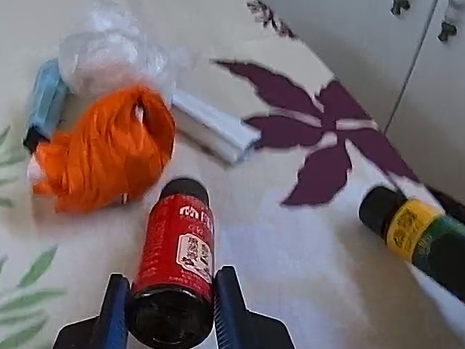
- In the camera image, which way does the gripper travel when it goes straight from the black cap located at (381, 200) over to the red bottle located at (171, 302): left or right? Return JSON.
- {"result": "left"}
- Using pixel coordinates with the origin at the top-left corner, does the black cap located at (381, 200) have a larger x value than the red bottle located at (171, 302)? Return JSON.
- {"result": "yes"}
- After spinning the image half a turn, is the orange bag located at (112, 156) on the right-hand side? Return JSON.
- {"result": "yes"}
